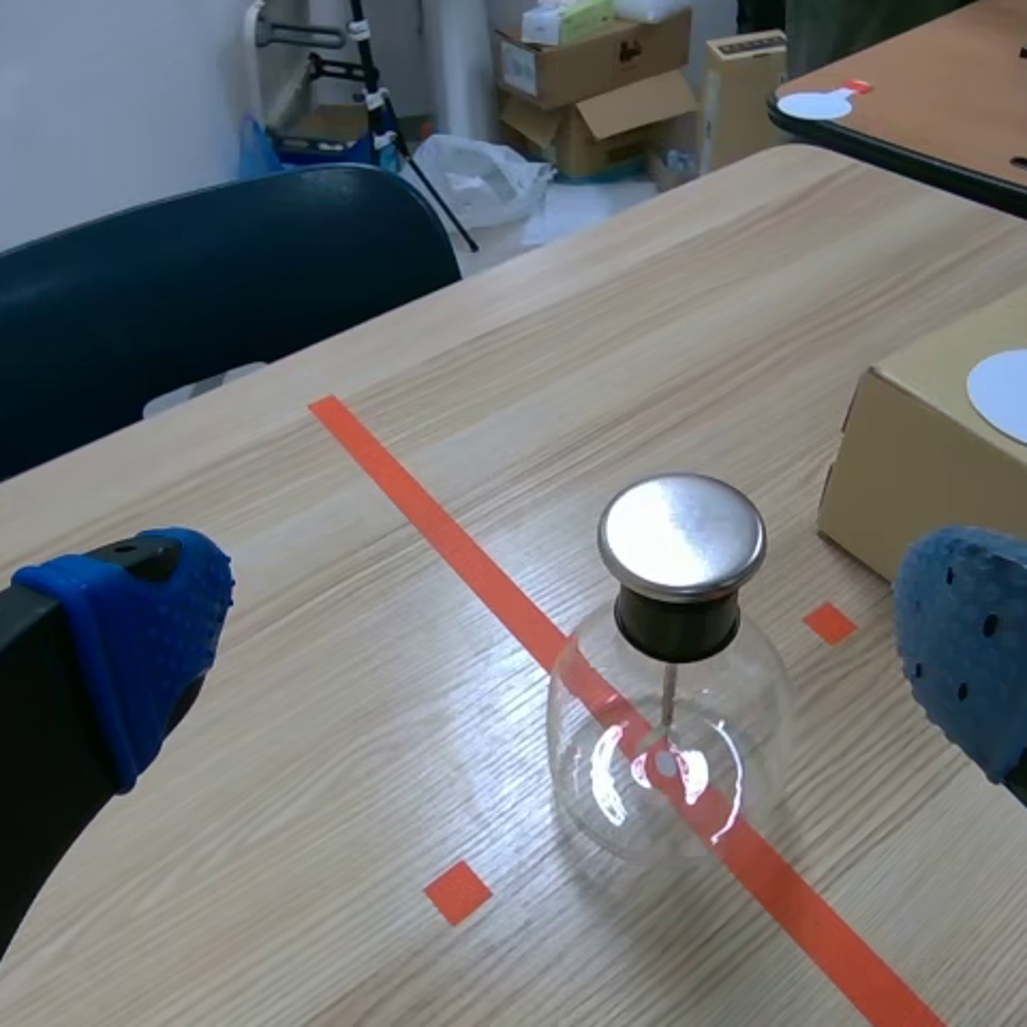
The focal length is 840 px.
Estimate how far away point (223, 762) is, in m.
0.380
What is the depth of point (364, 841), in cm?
35.1
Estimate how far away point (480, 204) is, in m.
2.029
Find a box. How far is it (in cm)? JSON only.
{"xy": [630, 52], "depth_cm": 205.2}
